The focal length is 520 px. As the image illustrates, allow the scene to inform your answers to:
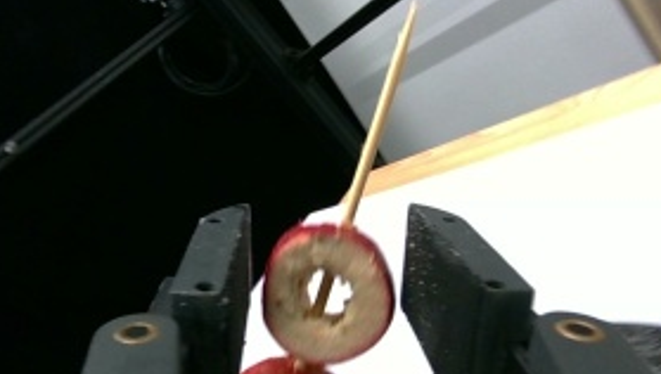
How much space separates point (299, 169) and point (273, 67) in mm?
332

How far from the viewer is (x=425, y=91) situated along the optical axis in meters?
1.728

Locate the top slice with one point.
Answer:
(328, 289)

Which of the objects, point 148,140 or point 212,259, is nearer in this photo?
point 212,259

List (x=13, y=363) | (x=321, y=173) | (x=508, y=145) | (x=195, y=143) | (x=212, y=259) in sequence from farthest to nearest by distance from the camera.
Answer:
(x=321, y=173) > (x=195, y=143) > (x=13, y=363) > (x=508, y=145) > (x=212, y=259)

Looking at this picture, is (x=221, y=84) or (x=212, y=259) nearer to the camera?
(x=212, y=259)

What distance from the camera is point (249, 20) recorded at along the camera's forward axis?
1.474 metres

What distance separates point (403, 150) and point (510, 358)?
185.8 centimetres

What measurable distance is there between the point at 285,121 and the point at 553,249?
1.394 metres

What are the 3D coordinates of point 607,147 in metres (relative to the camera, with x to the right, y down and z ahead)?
(0.174, -0.024, 0.342)

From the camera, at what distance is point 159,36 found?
1.420 m

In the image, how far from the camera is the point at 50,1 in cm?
125.1

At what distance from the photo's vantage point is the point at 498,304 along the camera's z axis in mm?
75

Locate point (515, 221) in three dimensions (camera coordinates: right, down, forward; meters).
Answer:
(0.120, 0.023, 0.345)

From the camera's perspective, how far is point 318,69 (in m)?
1.675

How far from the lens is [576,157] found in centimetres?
35.6

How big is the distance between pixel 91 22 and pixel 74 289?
0.690m

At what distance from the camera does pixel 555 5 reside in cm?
139.9
